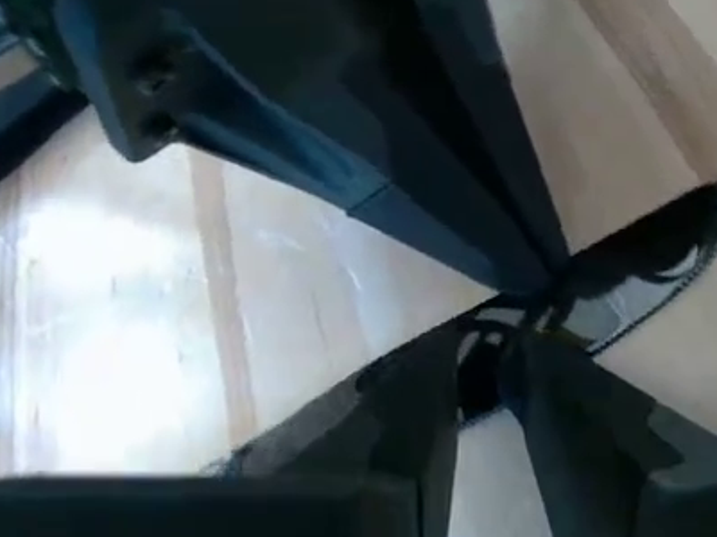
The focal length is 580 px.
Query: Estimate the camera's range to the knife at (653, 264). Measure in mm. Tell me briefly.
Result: Around 86 mm.
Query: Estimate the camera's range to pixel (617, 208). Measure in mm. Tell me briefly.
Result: Around 92 mm.
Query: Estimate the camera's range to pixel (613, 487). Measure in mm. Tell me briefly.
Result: Around 61 mm.
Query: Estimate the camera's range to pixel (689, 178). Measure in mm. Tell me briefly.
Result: Around 86 mm.
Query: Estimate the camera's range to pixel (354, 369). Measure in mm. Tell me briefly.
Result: Around 119 mm.
